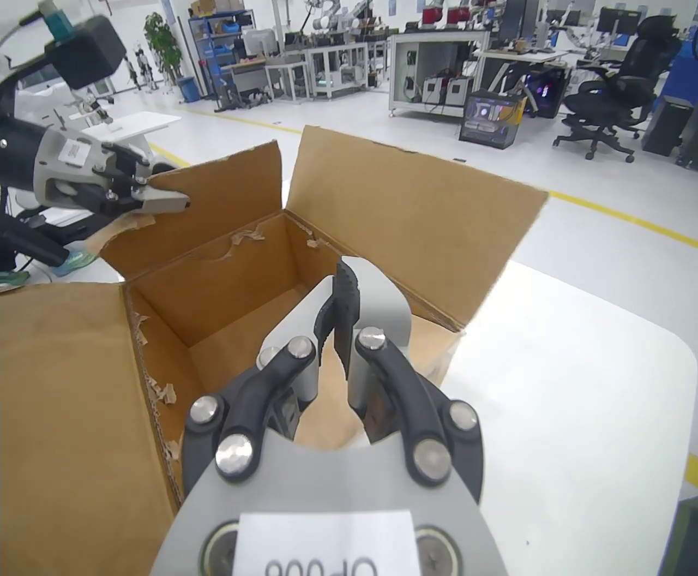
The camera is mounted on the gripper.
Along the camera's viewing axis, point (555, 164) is 2.03 m out.
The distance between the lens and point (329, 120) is 3.39 m.
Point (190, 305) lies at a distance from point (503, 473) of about 0.44 m.
